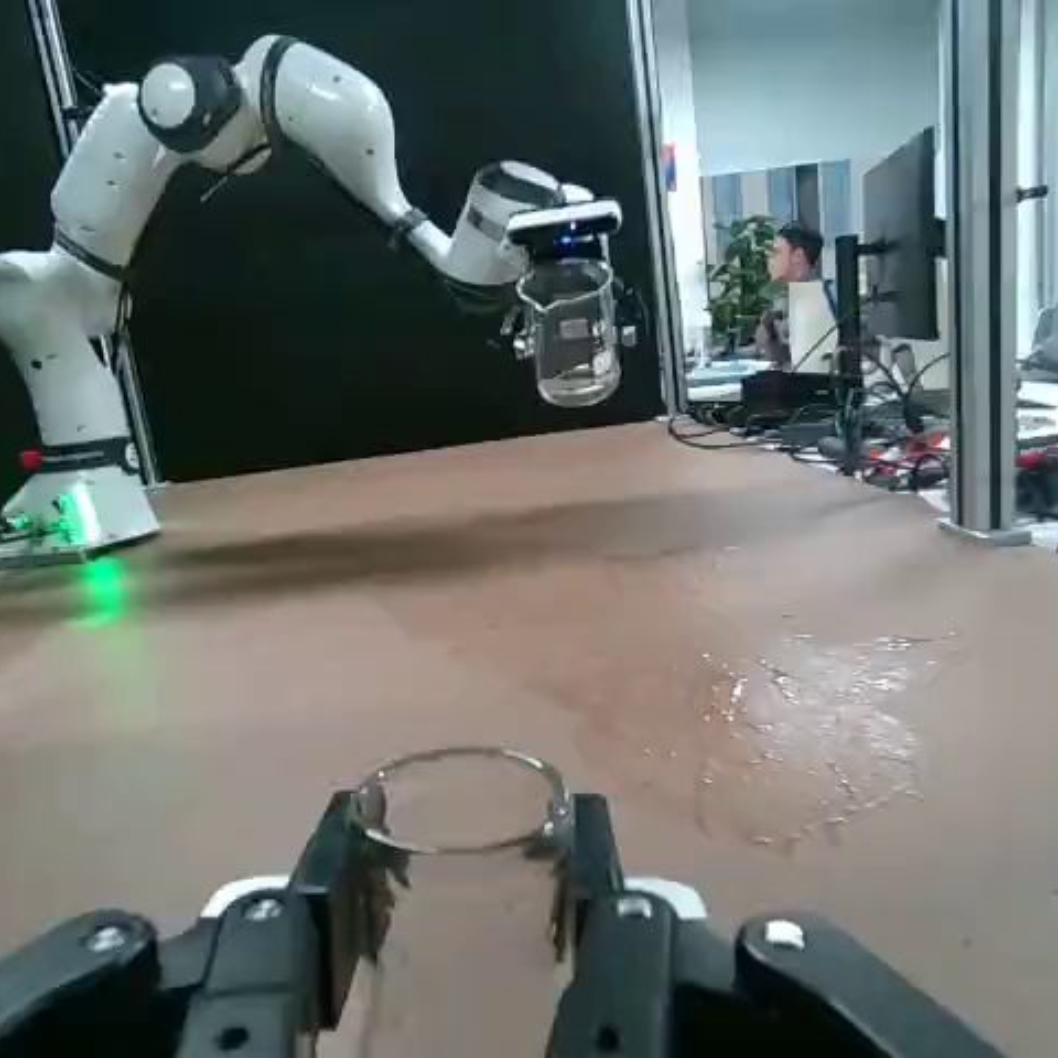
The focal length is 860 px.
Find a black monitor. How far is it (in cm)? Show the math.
Position in the image: (902, 232)
Edge pixels: (903, 146), (903, 338)
Size in the image = 338 - 146 = 192 px
Actual size ≈ 31.4 cm
Distance = focal length · actual size / size in the image = 860 · 31.4 / 192 = 140.6 cm
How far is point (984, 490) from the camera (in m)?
0.722
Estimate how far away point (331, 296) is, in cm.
177.6
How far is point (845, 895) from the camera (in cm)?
31.5
